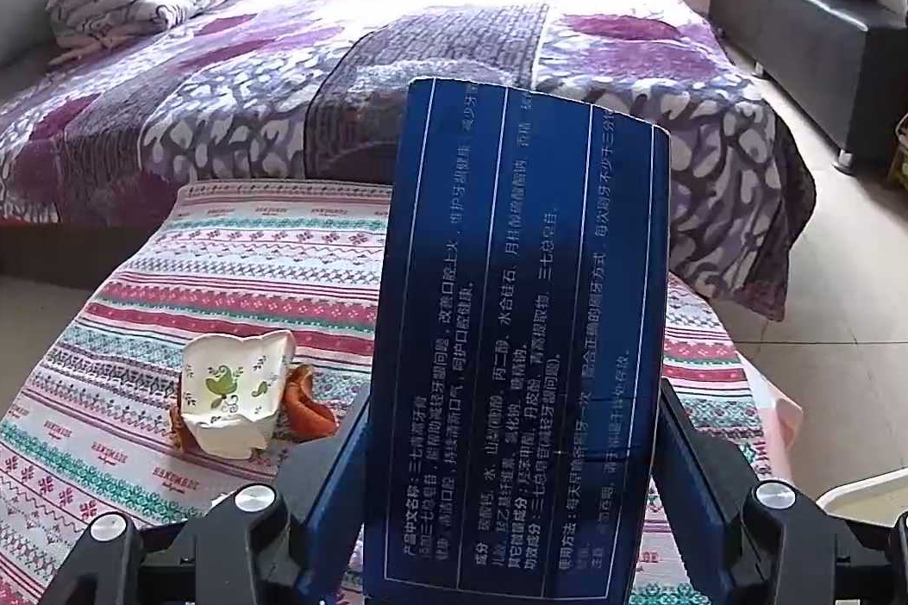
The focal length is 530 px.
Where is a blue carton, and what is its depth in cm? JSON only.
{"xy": [514, 402], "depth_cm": 10.0}
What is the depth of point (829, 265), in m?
0.86
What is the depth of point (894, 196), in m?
1.05
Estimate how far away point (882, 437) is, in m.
0.57
